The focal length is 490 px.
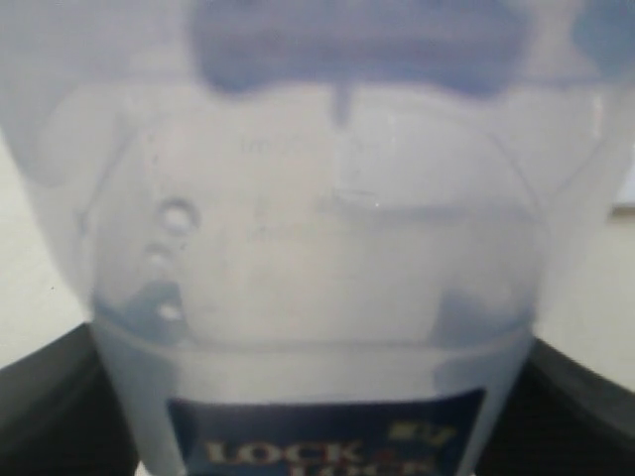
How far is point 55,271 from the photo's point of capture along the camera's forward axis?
0.262m

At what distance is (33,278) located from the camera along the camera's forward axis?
0.860 feet

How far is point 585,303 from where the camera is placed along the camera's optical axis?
0.680 feet

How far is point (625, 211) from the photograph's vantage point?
0.820 ft

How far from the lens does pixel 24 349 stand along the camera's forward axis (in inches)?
9.03

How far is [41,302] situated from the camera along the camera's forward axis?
249mm

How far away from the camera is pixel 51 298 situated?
0.249 metres

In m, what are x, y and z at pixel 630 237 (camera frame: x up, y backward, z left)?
(-0.010, -0.236, -0.151)

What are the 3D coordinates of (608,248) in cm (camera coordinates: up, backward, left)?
(-1.5, -23.2, -13.8)

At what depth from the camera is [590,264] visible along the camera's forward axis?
22.5cm

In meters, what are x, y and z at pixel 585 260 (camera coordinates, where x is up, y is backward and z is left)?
(-0.021, -0.227, -0.124)

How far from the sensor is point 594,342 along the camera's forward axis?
0.630 feet
